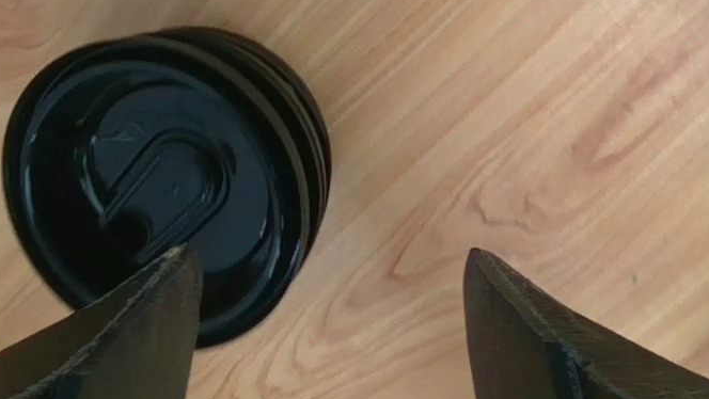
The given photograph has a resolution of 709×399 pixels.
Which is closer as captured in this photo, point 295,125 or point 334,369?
point 295,125

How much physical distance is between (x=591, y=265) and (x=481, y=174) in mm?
55

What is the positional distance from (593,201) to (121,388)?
20.2 cm

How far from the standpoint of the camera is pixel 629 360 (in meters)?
0.090

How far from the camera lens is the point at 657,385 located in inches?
3.12

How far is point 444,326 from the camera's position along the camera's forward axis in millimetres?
273

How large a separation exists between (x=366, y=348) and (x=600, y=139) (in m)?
0.119

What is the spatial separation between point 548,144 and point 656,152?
1.50 inches

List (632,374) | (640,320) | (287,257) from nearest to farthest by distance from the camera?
(632,374)
(287,257)
(640,320)

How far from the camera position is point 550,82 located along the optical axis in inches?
9.51

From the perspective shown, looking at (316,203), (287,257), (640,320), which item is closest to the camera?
(287,257)

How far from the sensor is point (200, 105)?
0.204 m

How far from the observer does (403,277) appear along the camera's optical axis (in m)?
0.267

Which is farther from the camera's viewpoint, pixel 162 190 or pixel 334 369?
pixel 334 369

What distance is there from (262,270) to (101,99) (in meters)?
0.068

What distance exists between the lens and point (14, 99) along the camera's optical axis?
9.92 inches

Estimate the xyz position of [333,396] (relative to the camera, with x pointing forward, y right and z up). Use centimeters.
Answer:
(28.5, -0.9, -8.0)

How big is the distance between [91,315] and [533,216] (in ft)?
0.611

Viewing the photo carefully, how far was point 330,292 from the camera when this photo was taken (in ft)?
0.888

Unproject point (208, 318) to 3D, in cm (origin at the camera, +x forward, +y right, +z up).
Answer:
(19.8, -4.2, -3.4)

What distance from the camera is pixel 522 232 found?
259 mm

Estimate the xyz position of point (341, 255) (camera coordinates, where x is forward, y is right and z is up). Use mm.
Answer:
(266, -5, -21)

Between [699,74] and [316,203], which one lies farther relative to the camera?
[699,74]
